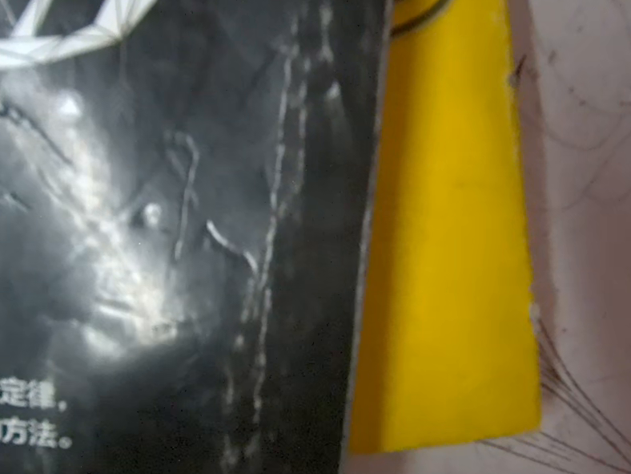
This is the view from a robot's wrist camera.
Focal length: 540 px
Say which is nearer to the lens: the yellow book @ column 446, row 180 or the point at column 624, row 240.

The yellow book @ column 446, row 180

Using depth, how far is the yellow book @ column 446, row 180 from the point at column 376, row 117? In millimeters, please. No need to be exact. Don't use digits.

Seventeen millimetres

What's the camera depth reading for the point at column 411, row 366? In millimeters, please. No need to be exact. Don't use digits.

Eighty-nine millimetres

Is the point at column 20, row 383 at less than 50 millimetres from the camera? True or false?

False

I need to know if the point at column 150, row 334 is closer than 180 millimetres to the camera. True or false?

True

